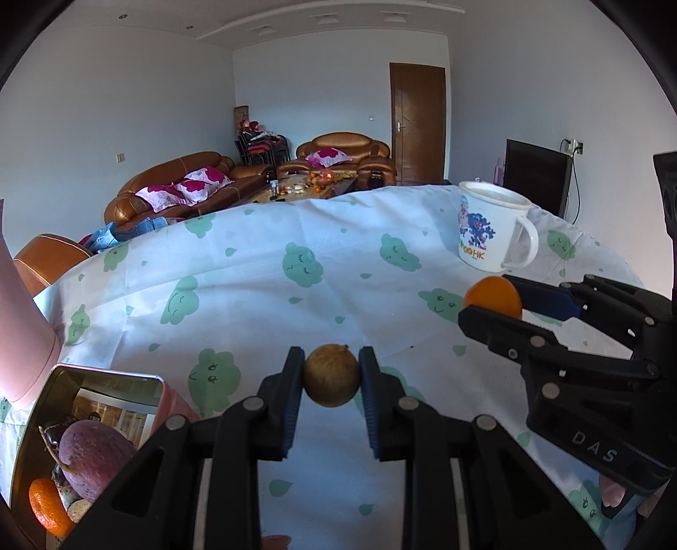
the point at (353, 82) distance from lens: 302.2 centimeters.
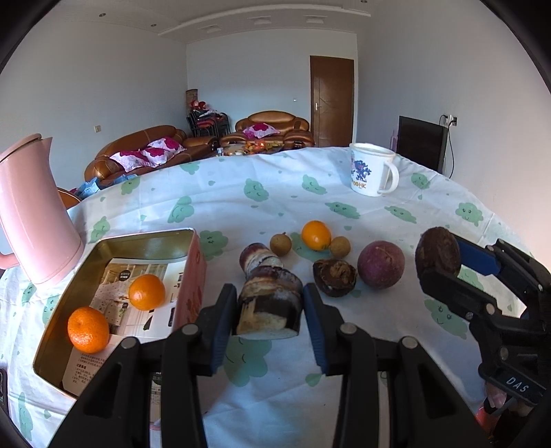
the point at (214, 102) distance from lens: 363.7 centimeters.
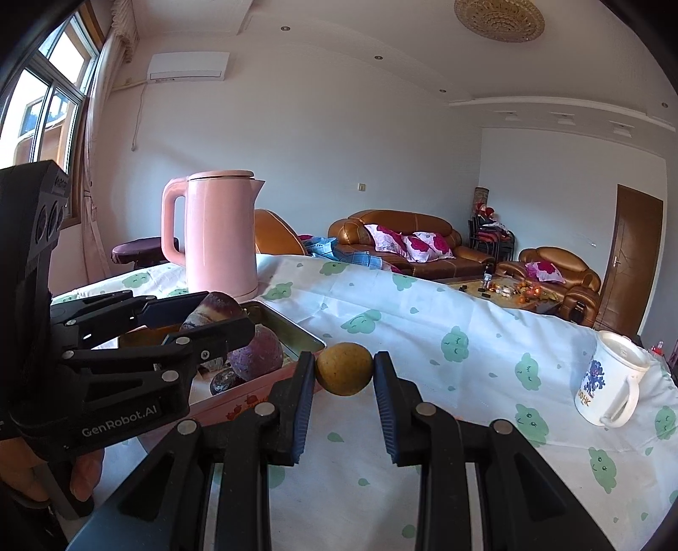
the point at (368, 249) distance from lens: 237.2 centimeters.
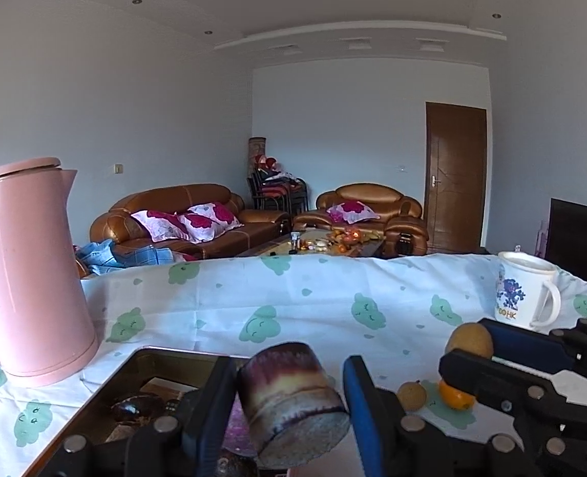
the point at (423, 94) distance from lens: 378.6 centimeters.
